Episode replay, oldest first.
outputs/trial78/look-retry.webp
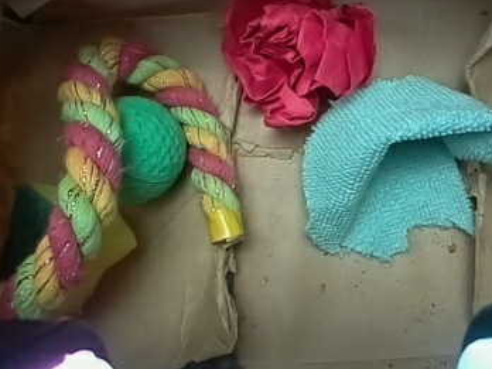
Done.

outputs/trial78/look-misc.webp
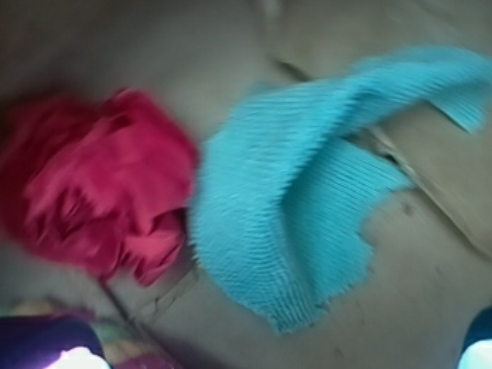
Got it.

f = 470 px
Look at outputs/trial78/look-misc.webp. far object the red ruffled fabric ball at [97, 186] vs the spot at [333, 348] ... the spot at [333, 348]
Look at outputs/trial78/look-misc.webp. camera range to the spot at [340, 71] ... 16.7 cm
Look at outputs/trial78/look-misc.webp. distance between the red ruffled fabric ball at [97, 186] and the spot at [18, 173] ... 2.8 cm
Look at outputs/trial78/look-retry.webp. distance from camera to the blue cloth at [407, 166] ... 19.6 cm
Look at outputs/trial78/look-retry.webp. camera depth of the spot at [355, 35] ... 17.3 cm
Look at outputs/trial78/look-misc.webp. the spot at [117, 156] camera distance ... 12.6 cm
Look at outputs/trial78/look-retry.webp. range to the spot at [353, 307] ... 20.1 cm
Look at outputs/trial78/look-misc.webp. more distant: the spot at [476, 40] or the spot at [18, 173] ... the spot at [476, 40]
